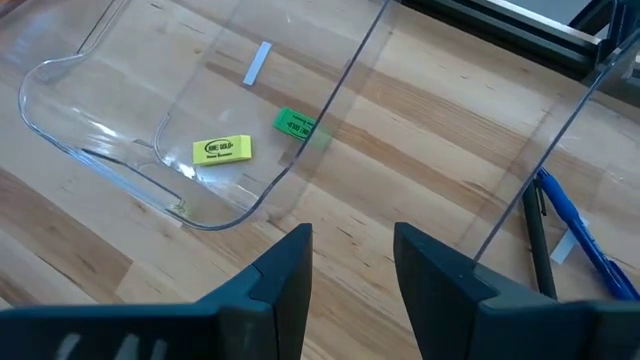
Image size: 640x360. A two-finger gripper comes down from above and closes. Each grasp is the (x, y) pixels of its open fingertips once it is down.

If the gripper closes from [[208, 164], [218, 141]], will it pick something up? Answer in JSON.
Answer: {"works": false, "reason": "too_narrow"}

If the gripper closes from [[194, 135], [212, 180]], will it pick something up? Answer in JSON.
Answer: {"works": true}

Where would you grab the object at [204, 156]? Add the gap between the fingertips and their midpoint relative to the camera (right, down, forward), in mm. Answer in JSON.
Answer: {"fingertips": [[221, 122], [226, 182]], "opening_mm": 55, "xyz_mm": [-90, -25, 284]}

